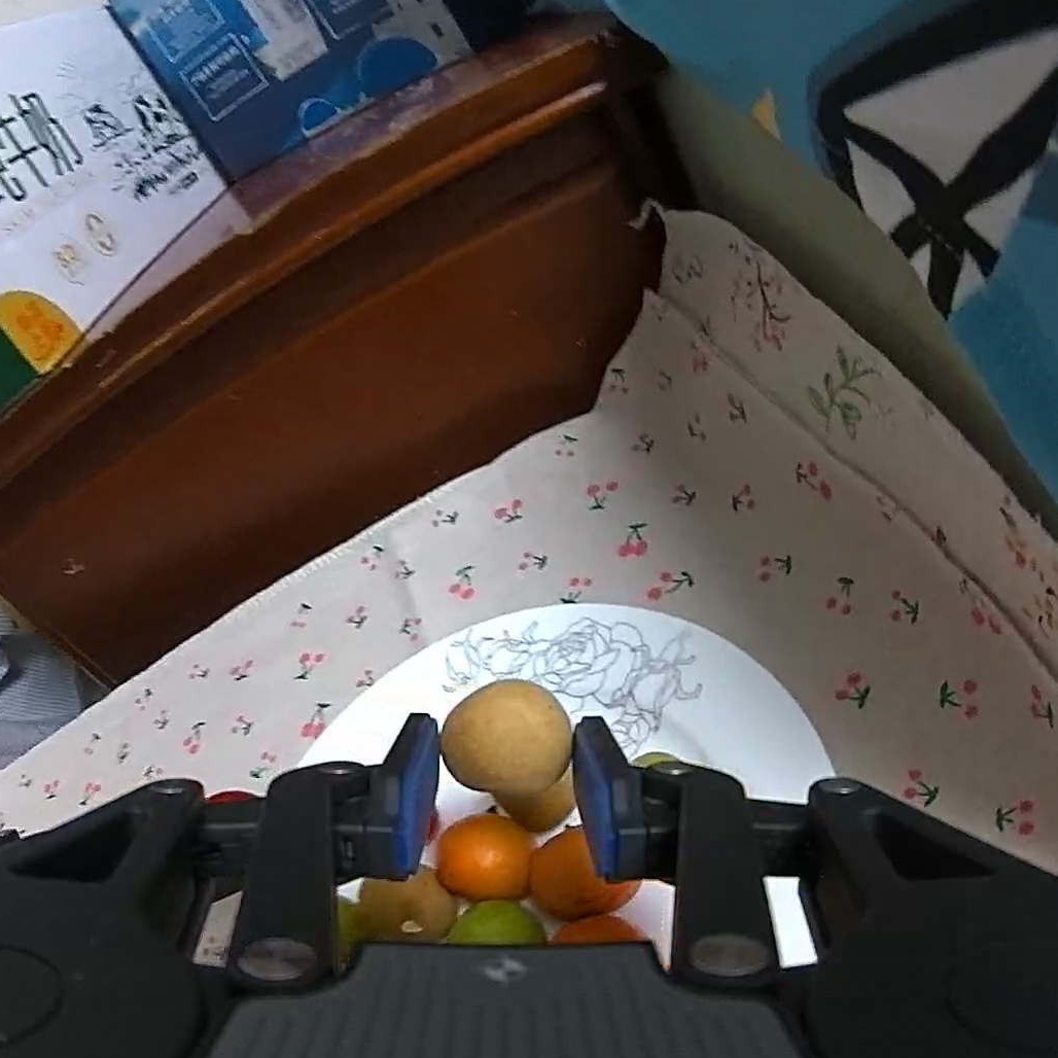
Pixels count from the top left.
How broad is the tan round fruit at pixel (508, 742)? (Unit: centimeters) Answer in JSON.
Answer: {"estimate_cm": 2.5}
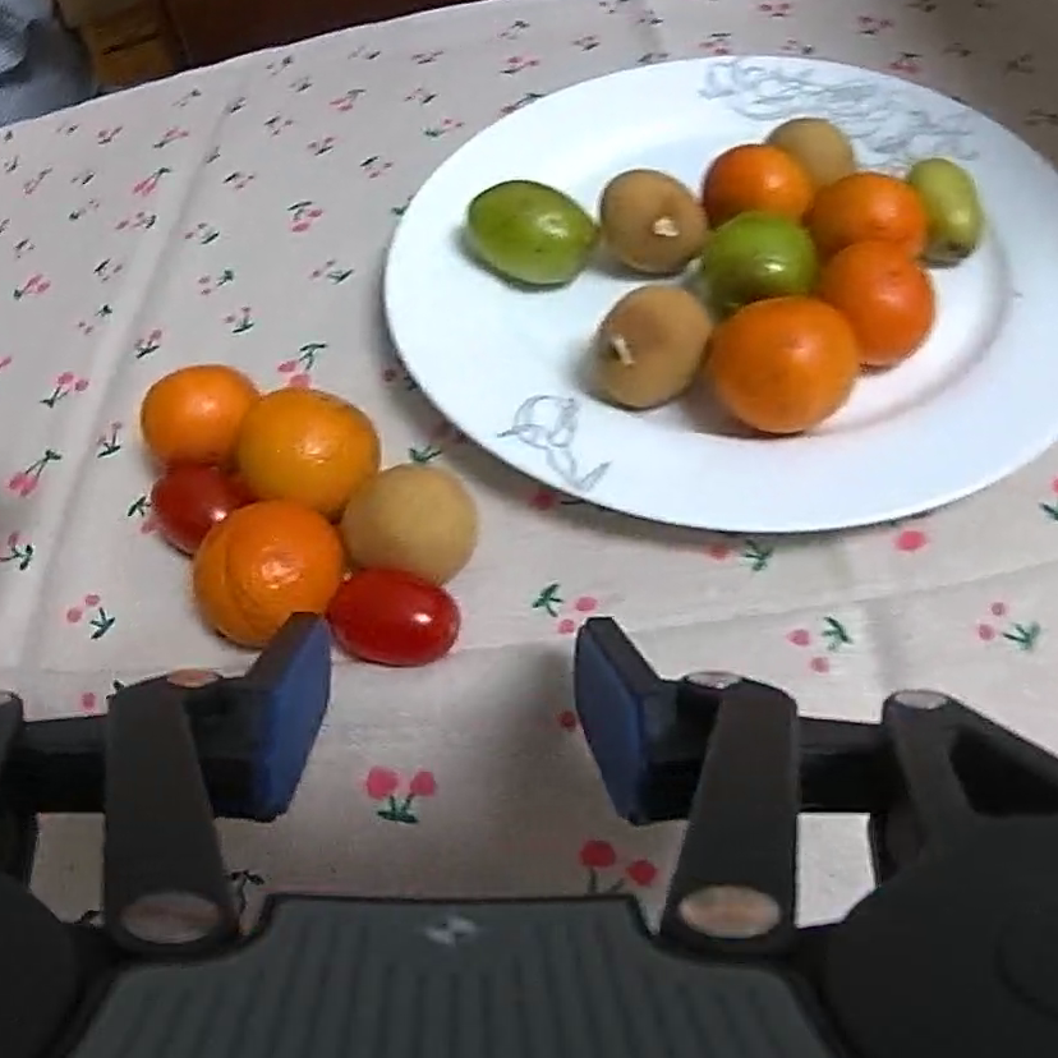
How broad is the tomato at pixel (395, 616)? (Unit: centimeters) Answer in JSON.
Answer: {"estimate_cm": 1.9}
